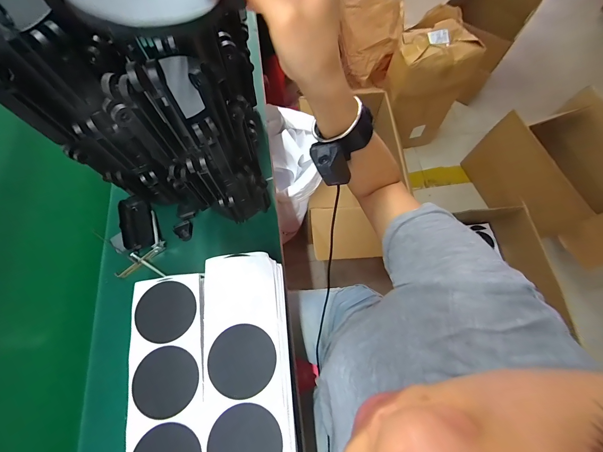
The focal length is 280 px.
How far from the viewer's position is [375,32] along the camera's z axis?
1157 millimetres

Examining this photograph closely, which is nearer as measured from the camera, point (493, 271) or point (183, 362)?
point (493, 271)

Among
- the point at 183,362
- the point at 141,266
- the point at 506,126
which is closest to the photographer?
the point at 183,362

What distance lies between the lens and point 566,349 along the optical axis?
0.177 metres

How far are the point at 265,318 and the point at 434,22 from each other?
1.273m

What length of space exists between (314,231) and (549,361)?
812 mm

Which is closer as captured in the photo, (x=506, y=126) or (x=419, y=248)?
(x=419, y=248)

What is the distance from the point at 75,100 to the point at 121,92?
0.126 metres

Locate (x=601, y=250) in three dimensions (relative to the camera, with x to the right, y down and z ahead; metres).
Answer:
(1.350, 0.112, 1.243)

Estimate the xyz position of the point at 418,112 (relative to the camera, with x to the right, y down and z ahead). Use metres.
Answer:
(0.530, -0.514, 1.244)

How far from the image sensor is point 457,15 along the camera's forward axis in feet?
3.431

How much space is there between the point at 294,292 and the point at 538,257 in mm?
895

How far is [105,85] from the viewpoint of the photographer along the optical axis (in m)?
0.231

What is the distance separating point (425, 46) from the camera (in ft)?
3.398

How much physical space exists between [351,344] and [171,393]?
11.42 inches

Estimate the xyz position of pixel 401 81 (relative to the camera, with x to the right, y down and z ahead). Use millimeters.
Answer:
(410, -588, 1126)

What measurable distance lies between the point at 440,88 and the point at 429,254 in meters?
1.161

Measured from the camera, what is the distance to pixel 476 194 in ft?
4.227

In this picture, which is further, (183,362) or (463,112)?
(463,112)

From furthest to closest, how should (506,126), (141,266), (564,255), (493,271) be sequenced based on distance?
(564,255) > (506,126) > (141,266) > (493,271)

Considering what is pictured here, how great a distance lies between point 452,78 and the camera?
109.5 centimetres

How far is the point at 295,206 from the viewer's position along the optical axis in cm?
93.5

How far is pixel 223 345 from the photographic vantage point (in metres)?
0.400
